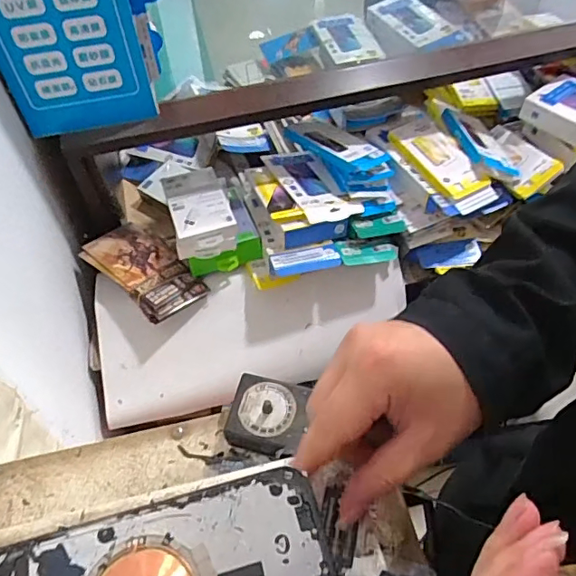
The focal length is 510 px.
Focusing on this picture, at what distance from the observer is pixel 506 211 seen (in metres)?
1.003

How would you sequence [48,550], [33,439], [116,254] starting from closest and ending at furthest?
[48,550]
[33,439]
[116,254]

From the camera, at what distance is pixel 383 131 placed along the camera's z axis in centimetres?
105.3

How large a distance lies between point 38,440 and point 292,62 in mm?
1046

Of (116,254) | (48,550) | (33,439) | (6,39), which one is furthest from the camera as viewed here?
(116,254)

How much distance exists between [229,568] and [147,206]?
3.340 feet

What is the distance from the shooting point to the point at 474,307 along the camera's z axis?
0.281 metres

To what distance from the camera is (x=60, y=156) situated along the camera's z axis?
0.877m

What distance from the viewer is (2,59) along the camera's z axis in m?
0.762

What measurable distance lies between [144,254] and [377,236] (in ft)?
1.442

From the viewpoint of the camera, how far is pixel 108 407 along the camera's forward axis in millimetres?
907

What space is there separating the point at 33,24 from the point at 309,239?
1.771 ft

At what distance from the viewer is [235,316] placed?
95.0 centimetres

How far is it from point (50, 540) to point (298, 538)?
0.108 m

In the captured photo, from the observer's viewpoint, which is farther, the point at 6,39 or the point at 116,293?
the point at 116,293

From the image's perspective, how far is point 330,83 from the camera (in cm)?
93.1

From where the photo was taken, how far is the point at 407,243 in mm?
990

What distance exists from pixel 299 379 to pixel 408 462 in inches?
28.94

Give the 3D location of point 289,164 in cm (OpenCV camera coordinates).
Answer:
(0.3, -24.9, 102.9)

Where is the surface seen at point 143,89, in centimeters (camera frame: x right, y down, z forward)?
(-24.2, -33.3, 85.6)

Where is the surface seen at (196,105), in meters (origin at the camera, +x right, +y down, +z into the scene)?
(-0.161, -0.323, 0.904)

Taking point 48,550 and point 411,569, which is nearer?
point 48,550

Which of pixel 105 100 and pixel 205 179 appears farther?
pixel 205 179
